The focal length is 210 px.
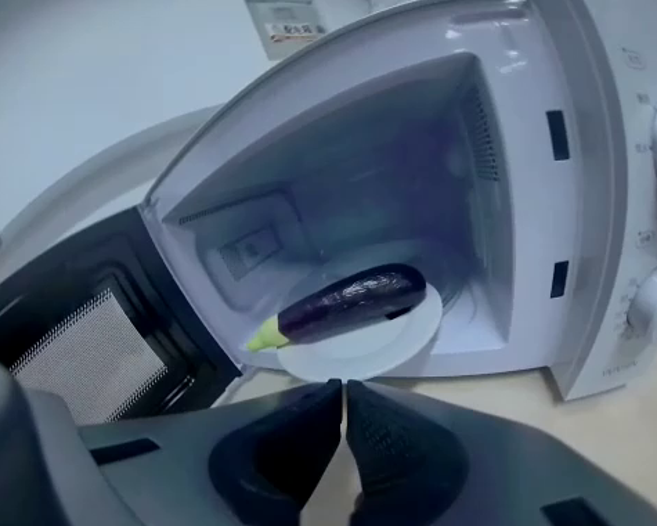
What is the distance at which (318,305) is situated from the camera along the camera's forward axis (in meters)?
0.170

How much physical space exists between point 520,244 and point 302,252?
0.373 meters

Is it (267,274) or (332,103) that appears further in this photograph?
(267,274)

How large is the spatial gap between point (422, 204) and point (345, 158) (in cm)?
14.9

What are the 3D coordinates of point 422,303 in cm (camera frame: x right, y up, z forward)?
(8.0, -3.4, 16.5)

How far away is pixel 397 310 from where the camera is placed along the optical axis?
16.8 cm

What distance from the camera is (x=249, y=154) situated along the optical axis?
0.123 metres

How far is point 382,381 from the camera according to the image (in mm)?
187

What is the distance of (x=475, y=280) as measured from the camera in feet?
0.639

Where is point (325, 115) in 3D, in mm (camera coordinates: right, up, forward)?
(-2, 78, 99)

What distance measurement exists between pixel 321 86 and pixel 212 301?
0.805ft

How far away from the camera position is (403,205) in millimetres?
338

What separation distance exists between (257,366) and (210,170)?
0.762 feet

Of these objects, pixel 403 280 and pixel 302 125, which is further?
pixel 403 280

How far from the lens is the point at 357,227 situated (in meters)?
0.397

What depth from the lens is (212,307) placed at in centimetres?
23.7

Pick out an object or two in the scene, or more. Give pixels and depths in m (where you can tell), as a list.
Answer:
- microwave (589,130)
- eggplant (353,299): 0.163 m
- round white plate (368,339)

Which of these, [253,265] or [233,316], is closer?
[233,316]
